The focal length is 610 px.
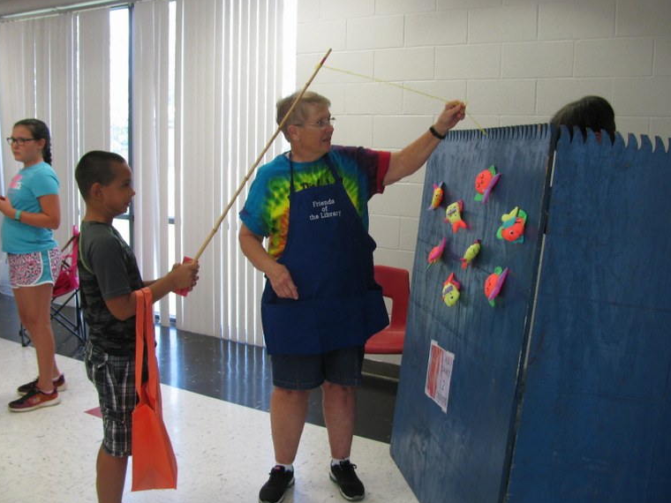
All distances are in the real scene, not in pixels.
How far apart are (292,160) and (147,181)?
109 inches

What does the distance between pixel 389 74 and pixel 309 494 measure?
2290 mm

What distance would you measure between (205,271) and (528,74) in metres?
2.47

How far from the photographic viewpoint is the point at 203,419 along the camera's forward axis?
2.95 metres

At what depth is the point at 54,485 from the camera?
2.34 metres

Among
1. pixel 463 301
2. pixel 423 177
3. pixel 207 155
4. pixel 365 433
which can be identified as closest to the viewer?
pixel 463 301

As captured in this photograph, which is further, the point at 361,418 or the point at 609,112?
the point at 361,418

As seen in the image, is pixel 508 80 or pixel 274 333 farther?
pixel 508 80

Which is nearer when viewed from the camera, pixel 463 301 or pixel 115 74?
pixel 463 301

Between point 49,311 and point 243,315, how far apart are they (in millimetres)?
1427

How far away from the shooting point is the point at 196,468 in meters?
2.50

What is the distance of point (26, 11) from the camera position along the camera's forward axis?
5126mm

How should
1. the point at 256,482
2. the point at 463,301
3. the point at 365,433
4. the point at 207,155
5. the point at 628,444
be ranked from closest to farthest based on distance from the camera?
the point at 628,444 → the point at 463,301 → the point at 256,482 → the point at 365,433 → the point at 207,155

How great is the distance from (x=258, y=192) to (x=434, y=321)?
0.80 m

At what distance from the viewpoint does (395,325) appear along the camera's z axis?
322cm

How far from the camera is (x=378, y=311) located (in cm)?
216

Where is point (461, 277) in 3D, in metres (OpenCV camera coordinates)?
(0.42, 0.09, 2.06)

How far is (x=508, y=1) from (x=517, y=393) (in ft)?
7.38

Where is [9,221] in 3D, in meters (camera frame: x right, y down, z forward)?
(-1.60, -0.15, 3.00)

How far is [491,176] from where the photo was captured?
6.13 feet

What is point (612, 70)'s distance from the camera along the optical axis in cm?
298

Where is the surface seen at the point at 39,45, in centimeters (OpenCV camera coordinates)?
(-246, -171, 509)

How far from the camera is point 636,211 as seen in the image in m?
1.54
